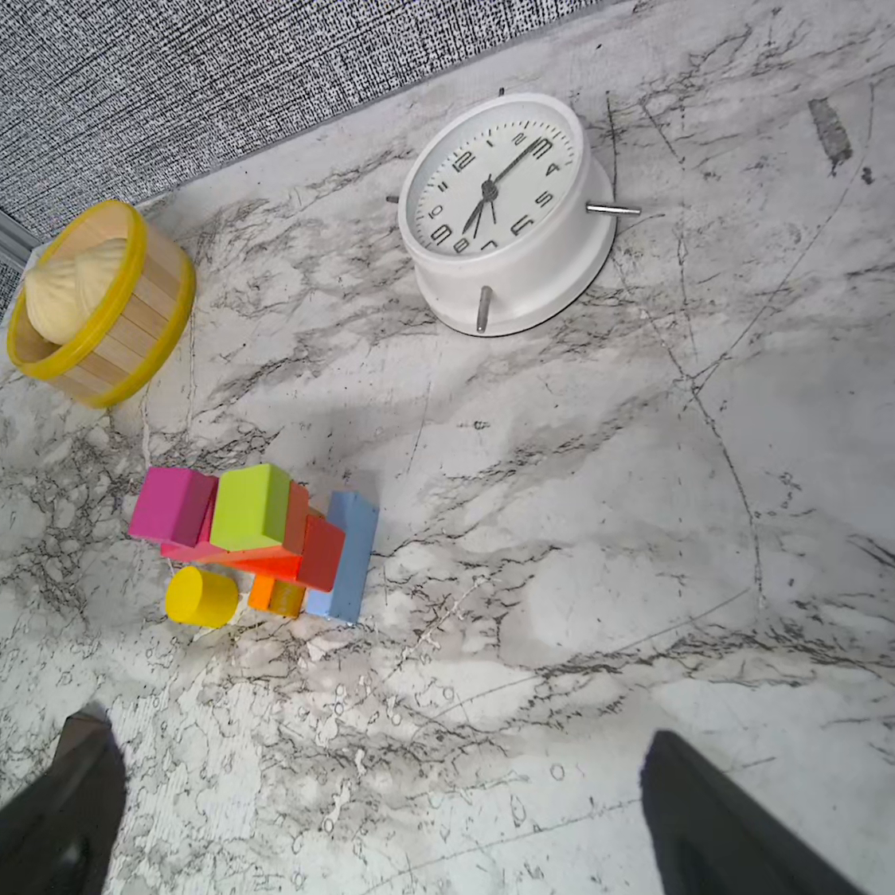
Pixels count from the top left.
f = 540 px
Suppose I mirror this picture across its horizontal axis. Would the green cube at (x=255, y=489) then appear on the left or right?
left
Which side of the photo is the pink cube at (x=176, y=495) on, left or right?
left
